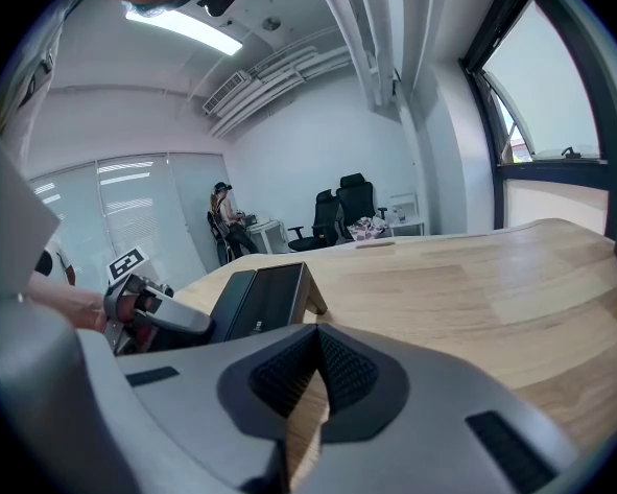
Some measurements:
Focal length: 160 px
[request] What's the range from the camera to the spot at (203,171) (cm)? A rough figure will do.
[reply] 240 cm, roughly.
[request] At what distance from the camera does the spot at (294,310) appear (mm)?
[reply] Estimated at 137 mm.
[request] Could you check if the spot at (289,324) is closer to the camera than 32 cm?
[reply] Yes.
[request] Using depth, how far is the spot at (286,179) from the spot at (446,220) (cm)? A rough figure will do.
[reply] Close to 237 cm.
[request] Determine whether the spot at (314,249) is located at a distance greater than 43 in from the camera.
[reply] Yes.
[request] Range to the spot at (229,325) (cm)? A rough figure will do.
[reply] About 15 cm.
